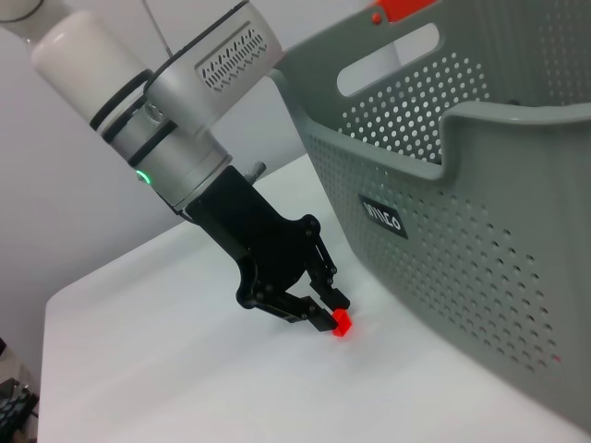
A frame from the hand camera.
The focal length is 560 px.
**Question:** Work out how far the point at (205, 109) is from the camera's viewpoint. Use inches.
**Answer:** Maybe 12.7 in.

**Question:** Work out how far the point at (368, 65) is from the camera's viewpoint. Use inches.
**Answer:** Maybe 31.7 in.

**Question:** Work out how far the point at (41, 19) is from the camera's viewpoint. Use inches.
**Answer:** Maybe 14.2 in.

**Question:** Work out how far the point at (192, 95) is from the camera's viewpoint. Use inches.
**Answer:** Maybe 12.5 in.

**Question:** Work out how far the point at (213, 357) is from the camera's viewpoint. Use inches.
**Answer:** Maybe 18.3 in.

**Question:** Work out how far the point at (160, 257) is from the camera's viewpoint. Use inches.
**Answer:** Maybe 27.0 in.

